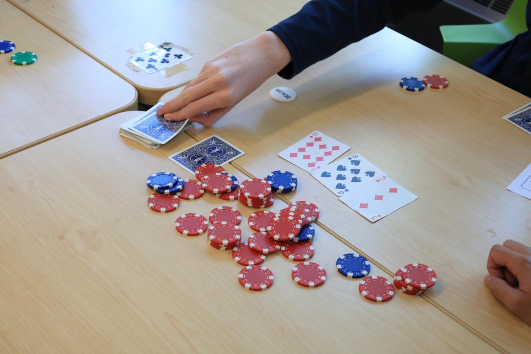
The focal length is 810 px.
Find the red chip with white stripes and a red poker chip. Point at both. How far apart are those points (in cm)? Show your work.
Red chip with white stripes: pixel (225, 215), depth ≈ 96.4 cm
Red poker chip: pixel (376, 289), depth ≈ 88.9 cm
Offset across the image ≈ 18.7 cm
Depth offset = 96.4 - 88.9 = 7.5 cm
Distance = √(offset across the image² + depth offset²) = √(18.7² + 7.5²) = 20.1 cm
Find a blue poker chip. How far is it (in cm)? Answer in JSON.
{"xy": [353, 265], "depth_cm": 91.1}
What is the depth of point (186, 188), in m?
1.00
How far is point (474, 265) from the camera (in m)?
0.93
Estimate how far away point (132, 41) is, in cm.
127.5
